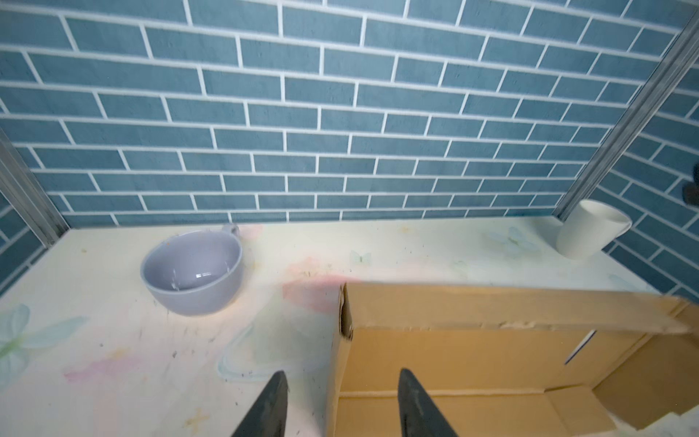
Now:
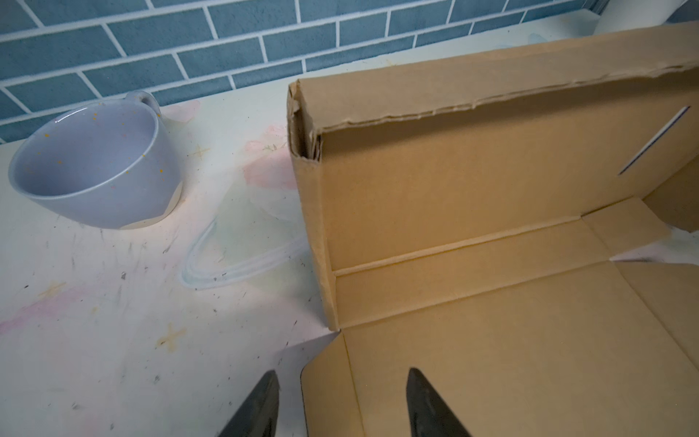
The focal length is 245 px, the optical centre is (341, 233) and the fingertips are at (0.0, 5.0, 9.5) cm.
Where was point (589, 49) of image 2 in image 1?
[504, 298]
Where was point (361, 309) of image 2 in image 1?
[354, 433]
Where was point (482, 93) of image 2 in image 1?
[437, 320]
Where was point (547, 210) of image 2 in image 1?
[512, 380]
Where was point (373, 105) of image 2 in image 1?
[380, 316]
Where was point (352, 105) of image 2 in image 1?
[372, 312]
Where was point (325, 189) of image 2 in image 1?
[350, 354]
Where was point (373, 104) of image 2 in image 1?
[380, 315]
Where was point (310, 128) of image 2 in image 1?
[350, 323]
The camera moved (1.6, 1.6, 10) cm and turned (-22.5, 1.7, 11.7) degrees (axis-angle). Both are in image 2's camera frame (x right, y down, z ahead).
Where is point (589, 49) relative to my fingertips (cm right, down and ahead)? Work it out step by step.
Match in image 1: (504, 298)
Lens distortion: small, but non-square pixels can throw off triangulation
Estimated depth ≈ 11.0 cm
Right of the camera ≈ 11.1 cm
Down from the camera ≈ -7.7 cm
Offset = (right, down, depth) − fingertips = (11.1, -7.7, 11.0) − (0.0, 5.0, 9.5) = (11.1, -12.7, 1.5) cm
Between the fingers? no
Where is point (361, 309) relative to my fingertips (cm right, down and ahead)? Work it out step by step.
Match in image 1: (354, 433)
Lens distortion: small
Corrected for the turn = (354, 433) rotated by (22.5, -1.7, -11.7) degrees = (369, 302)
Shift in x = 369 − 361 = 8 px, too small to triangulate
Estimated depth ≈ 21.6 cm
Right of the camera ≈ 1.8 cm
Down from the camera ≈ 6.3 cm
Offset = (right, down, depth) − fingertips = (1.8, 6.3, 21.6) − (0.0, 5.0, 9.5) = (1.8, 1.3, 12.1) cm
Between the fingers? no
